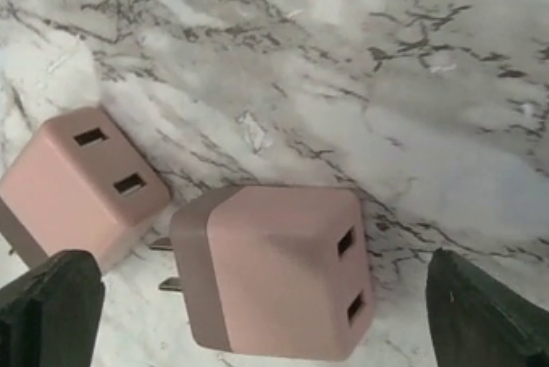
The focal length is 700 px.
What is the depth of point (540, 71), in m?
0.153
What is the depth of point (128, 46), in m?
0.204
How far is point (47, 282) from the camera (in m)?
0.121
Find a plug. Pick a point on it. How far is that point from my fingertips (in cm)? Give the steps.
Where the fingertips would meet: at (260, 266), depth ≈ 14.9 cm
Plug: at (78, 198), depth ≈ 19.9 cm
Forward = object depth - fingertip depth = 19.9 - 14.9 = 5.0 cm
Right of the fingertips ≈ -5.3 cm
Down from the fingertips ≈ -1.3 cm
Straight-line distance = sqrt(forward^2 + right^2 + down^2) = sqrt(5.0^2 + (-5.3)^2 + (-1.3)^2) = 7.4 cm
